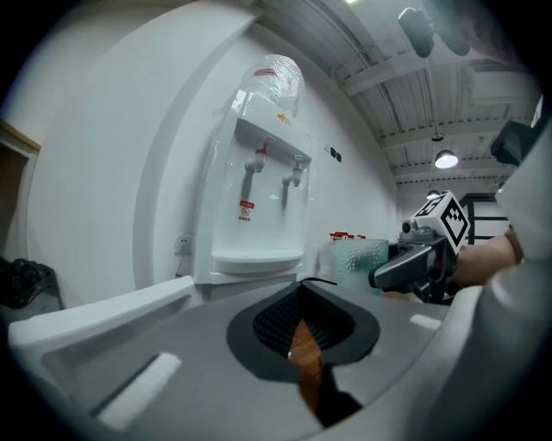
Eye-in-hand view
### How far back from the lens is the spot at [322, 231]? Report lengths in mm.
about 1152 millimeters

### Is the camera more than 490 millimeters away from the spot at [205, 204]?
no

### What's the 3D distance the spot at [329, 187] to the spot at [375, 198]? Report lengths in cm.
about 173.0 centimeters

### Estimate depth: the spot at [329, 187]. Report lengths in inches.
about 48.1 inches

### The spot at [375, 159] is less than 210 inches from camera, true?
yes

